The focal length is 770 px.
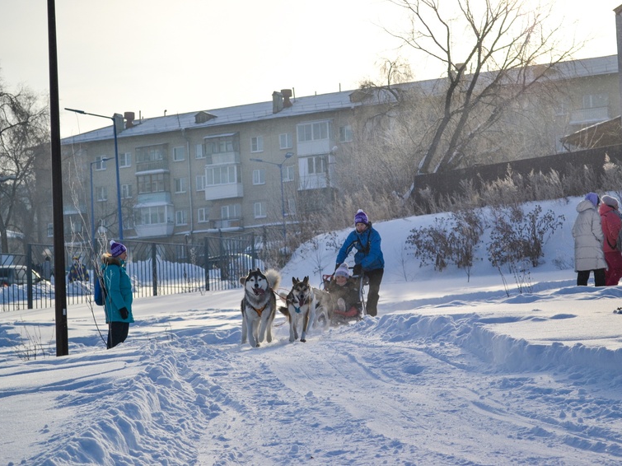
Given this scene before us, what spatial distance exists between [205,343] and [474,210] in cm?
1377

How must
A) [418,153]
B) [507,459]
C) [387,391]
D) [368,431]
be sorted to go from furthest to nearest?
[418,153]
[387,391]
[368,431]
[507,459]

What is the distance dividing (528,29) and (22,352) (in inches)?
942

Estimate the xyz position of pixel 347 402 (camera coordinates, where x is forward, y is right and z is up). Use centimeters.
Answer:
(631, 30, -138)

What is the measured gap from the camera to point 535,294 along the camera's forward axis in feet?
42.9

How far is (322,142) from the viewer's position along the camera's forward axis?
68.4 metres

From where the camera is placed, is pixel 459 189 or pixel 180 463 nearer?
pixel 180 463

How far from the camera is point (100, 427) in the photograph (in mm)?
5063

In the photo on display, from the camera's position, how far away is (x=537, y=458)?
4.42 meters

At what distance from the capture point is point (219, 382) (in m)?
7.67

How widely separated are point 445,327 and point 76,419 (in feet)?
19.1

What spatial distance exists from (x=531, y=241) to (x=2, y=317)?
13770 millimetres

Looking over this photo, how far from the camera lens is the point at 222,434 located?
5474 mm

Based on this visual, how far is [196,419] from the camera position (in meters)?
5.96

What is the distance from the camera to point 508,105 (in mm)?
30289

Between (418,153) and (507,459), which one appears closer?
(507,459)

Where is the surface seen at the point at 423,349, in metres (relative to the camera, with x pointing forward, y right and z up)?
(8.98, 1.32, -1.36)

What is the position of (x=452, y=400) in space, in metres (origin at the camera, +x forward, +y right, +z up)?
(6.18, 1.14, -1.34)

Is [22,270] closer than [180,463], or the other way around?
[180,463]

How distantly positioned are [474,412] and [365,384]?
1.55 meters

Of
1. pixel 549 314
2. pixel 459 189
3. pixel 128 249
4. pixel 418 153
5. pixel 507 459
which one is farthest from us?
pixel 418 153

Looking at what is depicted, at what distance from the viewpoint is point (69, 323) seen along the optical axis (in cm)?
1545

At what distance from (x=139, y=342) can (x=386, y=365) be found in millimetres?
5023
